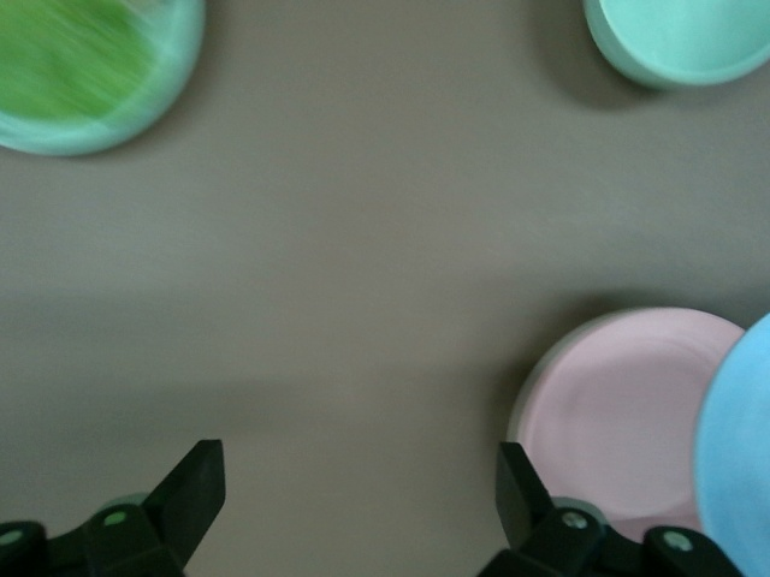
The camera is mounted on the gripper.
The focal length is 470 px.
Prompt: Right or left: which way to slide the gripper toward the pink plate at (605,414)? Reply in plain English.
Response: From what I can see, right.

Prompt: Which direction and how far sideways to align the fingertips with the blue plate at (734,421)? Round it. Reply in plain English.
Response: 8 inches to the right to line up with the blue plate at (734,421).

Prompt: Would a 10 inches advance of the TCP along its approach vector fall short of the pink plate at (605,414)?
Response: No

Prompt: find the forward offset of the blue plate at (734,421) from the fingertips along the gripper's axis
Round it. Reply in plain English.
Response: Approx. 4 inches.

